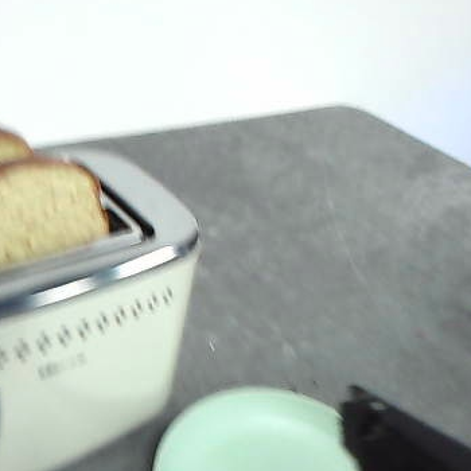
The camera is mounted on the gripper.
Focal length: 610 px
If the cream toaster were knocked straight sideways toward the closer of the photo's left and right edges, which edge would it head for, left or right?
left
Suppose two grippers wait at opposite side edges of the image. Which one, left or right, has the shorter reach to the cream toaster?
left
